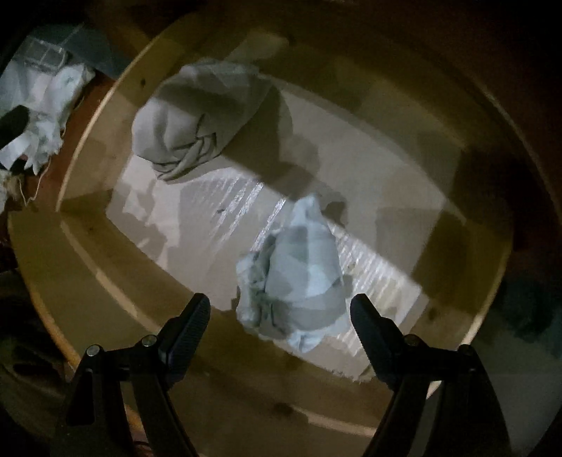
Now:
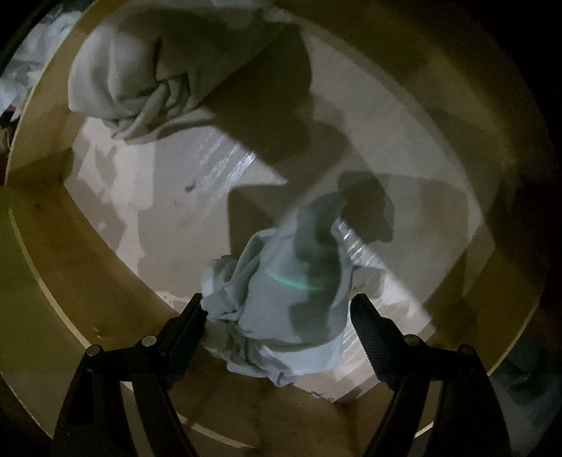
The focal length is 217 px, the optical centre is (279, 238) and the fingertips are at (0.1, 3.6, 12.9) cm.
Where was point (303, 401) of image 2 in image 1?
[325, 376]
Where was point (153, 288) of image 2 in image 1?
[193, 286]
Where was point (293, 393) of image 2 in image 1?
[315, 370]
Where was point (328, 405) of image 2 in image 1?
[350, 381]
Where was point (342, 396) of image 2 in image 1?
[361, 373]
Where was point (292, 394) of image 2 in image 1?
[314, 370]
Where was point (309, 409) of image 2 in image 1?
[331, 383]
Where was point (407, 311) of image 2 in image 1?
[397, 283]
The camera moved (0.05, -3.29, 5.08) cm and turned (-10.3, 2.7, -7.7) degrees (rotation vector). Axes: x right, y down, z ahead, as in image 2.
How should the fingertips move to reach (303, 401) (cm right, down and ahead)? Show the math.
Match in image 1: (325, 376)
Lens distortion: too large to triangulate
Depth ≈ 14.4 cm
Right of the camera ≈ 2.0 cm
Down from the camera ≈ 13.7 cm
Offset = (right, down, depth) - fingertips = (2.0, 13.7, 14.4) - (0.1, 3.6, 12.9) = (1.9, 10.1, 1.5) cm
Would the fingertips close on that exact spot? no
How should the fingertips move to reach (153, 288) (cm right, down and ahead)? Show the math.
Match in image 1: (193, 286)
Lens distortion: large, but it mostly cancels out here
Corrected for the turn = (193, 286) rotated by (10.3, -2.7, 7.7) degrees = (180, 234)
Shift in y = 234 - 288 = -54 px
Pixels from centre = 234 - 238 = -4 px
Depth = (focal length * move down - pixels from centre * move ahead) / shift = (217 * (-3.29) - (-4) * 5.08) / (-54) = (-713.93 - (-20.32)) / (-54) = -693.61 / (-54) = 12.8 cm
Right of the camera ≈ -8.6 cm
Down from the camera ≈ 3.4 cm
Offset = (right, down, depth) - fingertips = (-8.6, 3.4, 12.8) - (0.1, 3.6, 12.9) = (-8.7, -0.2, -0.1) cm
Would the fingertips close on that exact spot? no
